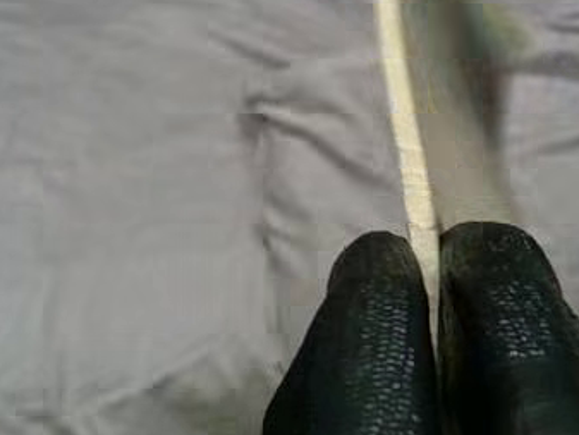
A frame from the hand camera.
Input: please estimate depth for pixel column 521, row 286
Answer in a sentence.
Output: Pixel column 521, row 286 lies at roughly 7.1 centimetres from the camera.
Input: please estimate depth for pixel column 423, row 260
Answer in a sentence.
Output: Pixel column 423, row 260 lies at roughly 8.7 centimetres from the camera.
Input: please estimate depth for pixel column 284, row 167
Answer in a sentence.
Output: Pixel column 284, row 167 lies at roughly 55.6 centimetres from the camera.
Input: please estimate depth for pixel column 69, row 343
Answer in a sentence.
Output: Pixel column 69, row 343 lies at roughly 51.5 centimetres from the camera.
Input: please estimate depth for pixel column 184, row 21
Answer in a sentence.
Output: Pixel column 184, row 21 lies at roughly 90.5 centimetres from the camera.
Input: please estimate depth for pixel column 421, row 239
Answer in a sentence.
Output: Pixel column 421, row 239 lies at roughly 9.0 centimetres from the camera.
